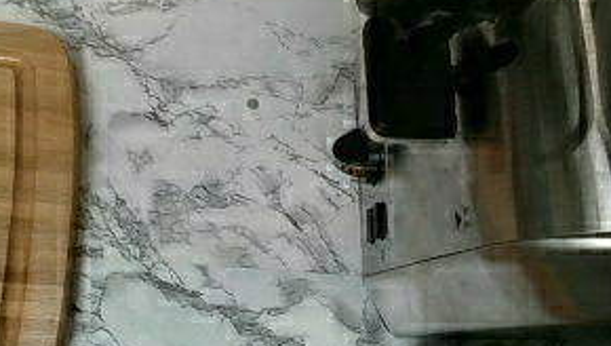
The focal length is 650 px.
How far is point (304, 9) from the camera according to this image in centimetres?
36.0

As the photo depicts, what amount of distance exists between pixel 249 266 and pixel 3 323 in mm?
112

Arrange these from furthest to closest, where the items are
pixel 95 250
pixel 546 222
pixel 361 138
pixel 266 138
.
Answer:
pixel 266 138
pixel 95 250
pixel 361 138
pixel 546 222

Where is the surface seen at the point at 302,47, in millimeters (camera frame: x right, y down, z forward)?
(-2, -69, 355)

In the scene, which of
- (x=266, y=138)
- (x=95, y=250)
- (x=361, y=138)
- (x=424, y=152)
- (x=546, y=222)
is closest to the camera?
(x=546, y=222)

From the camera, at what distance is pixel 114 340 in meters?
0.309

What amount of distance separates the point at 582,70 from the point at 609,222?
4.0cm

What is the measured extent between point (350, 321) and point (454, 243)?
0.446 ft

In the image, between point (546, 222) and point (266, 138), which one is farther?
point (266, 138)

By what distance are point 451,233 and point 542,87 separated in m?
0.054

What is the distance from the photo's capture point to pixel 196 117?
1.109 ft

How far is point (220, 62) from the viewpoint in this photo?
346mm

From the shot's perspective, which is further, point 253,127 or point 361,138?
point 253,127

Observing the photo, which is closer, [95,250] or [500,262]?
[500,262]

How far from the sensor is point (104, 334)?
1.013ft

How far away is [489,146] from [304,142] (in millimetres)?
166

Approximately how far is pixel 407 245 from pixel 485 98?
0.076 meters

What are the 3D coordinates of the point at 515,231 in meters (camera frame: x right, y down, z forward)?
(0.057, 0.016, 0.179)

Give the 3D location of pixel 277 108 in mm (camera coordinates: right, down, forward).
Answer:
(-15, -34, 345)

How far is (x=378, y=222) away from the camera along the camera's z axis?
279 mm

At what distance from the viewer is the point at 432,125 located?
7.71 inches

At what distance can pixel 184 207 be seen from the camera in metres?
0.327

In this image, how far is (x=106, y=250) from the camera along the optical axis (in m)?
0.318
